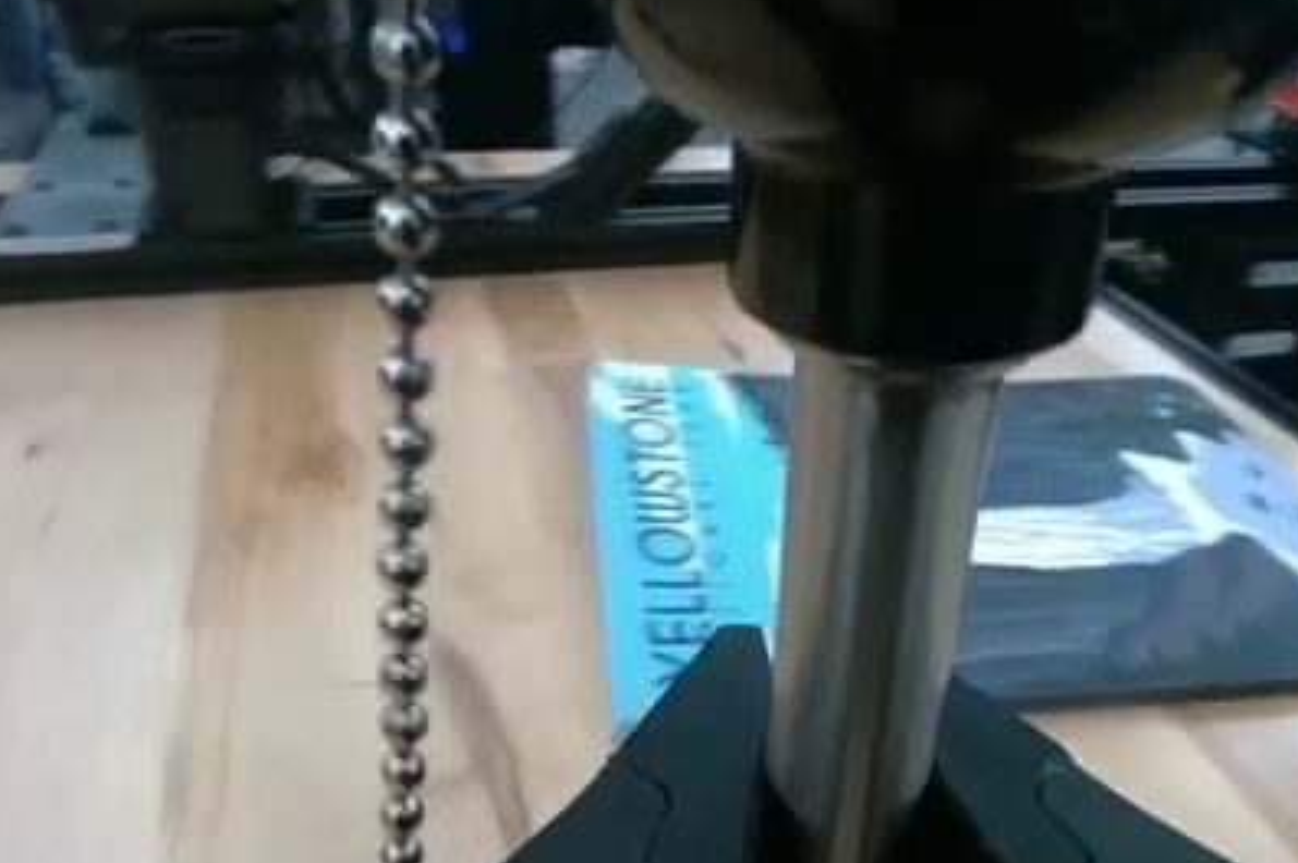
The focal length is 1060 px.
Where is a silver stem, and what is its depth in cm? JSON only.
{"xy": [894, 423], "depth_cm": 6.0}
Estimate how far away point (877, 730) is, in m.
0.067
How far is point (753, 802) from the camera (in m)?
0.068
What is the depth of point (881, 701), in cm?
6.7
